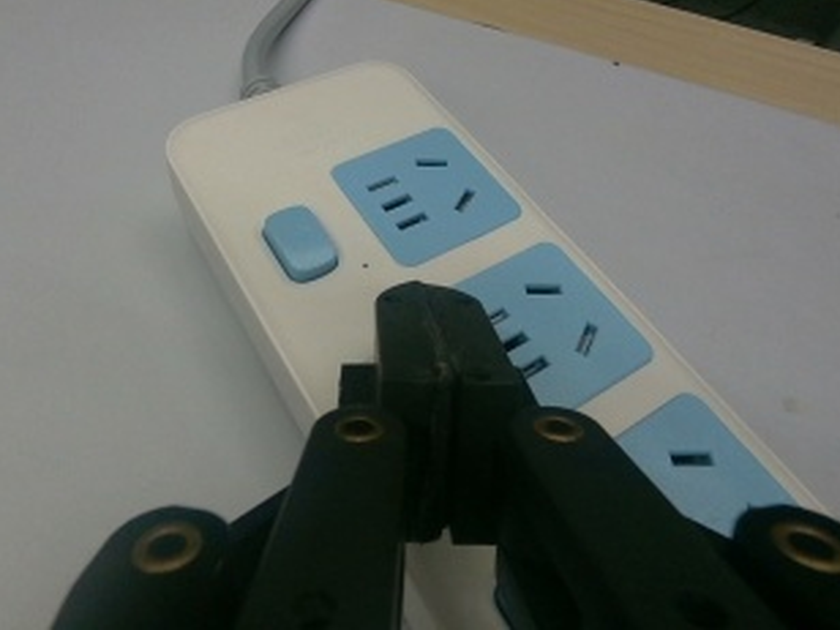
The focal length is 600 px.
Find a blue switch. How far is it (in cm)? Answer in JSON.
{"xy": [295, 235], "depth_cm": 12.6}
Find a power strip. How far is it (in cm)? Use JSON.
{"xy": [347, 200], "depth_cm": 13.5}
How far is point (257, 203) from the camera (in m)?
0.134
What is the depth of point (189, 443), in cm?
13.3
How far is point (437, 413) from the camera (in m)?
0.076
